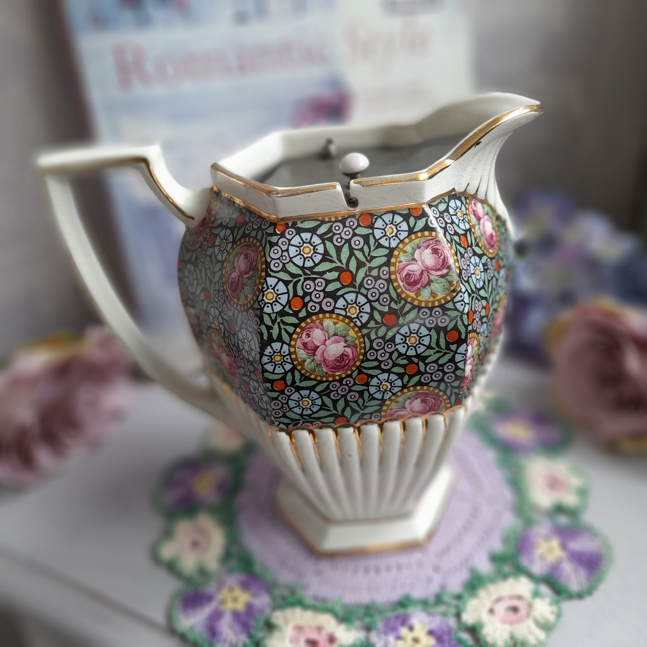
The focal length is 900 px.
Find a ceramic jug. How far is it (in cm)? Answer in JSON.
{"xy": [334, 302], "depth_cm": 32.3}
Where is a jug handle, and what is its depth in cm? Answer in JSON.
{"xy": [94, 266], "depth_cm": 39.5}
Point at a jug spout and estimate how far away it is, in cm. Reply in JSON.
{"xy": [460, 160], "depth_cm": 33.1}
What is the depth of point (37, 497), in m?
0.485
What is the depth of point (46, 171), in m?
0.375
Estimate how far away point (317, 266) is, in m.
0.323
